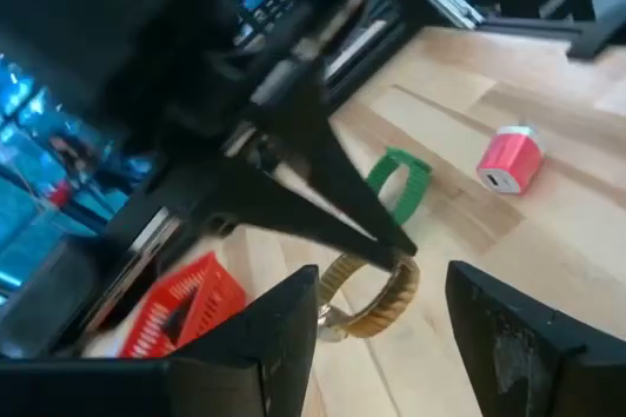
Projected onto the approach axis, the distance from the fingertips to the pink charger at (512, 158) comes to 0.139 m.
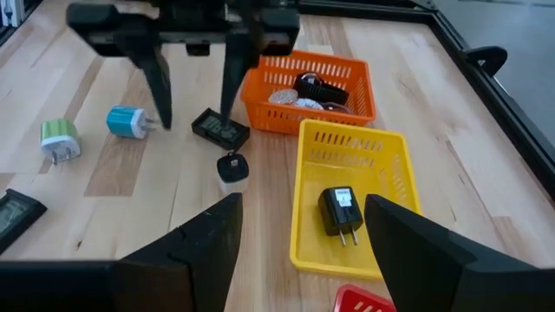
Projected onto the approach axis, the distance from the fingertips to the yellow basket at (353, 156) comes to 0.211 m.
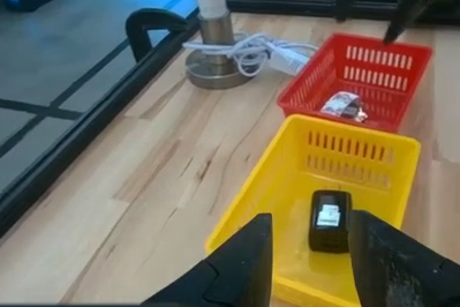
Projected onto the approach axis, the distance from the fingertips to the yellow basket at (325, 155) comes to 0.217 m.
